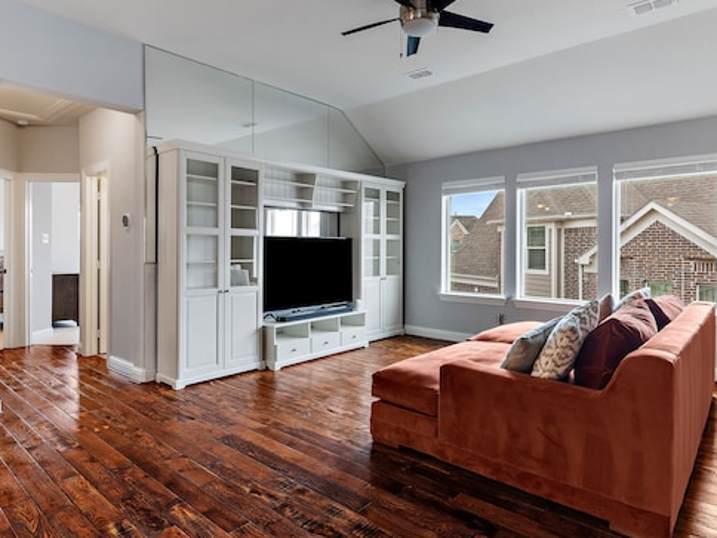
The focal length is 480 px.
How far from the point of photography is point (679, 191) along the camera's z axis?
441 centimetres

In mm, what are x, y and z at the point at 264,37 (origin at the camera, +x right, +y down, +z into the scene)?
(-759, -1872, 3809)

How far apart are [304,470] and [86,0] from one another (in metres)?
3.38

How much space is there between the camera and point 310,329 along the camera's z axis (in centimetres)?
513

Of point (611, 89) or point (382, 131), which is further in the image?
point (382, 131)

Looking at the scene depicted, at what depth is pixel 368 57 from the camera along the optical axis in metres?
4.17

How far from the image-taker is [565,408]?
2114 mm

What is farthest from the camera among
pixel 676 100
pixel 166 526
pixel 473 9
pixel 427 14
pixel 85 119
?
pixel 85 119

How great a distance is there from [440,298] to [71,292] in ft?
18.8

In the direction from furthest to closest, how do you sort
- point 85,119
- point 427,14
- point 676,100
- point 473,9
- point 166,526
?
point 85,119 > point 676,100 > point 473,9 > point 427,14 > point 166,526

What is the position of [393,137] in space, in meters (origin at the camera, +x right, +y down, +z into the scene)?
(0.44, -1.68, 5.99)

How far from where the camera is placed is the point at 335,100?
18.0 feet

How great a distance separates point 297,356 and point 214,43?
2.95 meters

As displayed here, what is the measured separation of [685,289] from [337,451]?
3702 millimetres

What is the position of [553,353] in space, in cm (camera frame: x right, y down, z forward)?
(92, 40, 225)

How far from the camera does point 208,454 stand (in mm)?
2777

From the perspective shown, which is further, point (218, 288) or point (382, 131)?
point (382, 131)

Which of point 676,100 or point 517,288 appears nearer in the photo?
point 676,100

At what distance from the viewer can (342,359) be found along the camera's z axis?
199 inches

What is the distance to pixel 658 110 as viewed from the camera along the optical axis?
427 cm

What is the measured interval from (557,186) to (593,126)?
0.71 m

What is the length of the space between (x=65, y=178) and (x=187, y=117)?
2.40 metres

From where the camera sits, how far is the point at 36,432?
3107 millimetres
